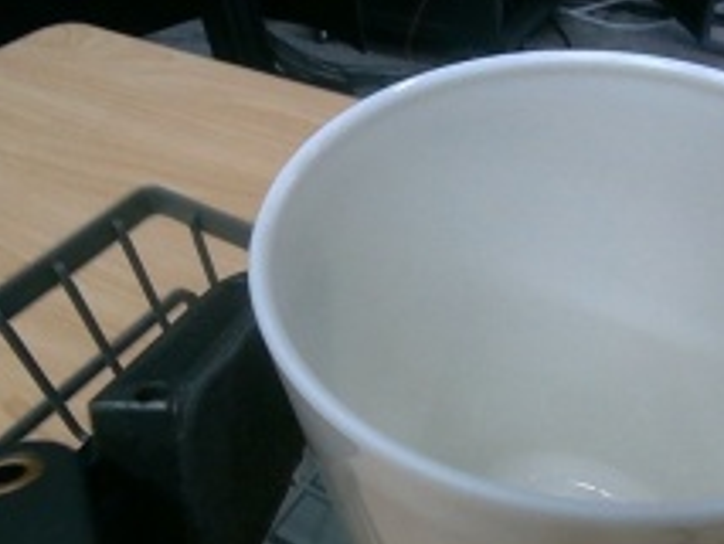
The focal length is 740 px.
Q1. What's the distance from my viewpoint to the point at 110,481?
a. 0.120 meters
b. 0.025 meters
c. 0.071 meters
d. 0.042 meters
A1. c

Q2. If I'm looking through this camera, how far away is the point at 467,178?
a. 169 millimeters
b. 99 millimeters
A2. b

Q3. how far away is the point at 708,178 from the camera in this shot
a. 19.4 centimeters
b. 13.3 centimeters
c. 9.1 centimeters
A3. c

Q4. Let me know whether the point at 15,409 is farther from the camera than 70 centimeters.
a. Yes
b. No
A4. b

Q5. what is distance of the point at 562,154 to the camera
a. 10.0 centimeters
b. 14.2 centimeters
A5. a

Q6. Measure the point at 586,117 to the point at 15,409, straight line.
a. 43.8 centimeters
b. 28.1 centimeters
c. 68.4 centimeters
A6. b

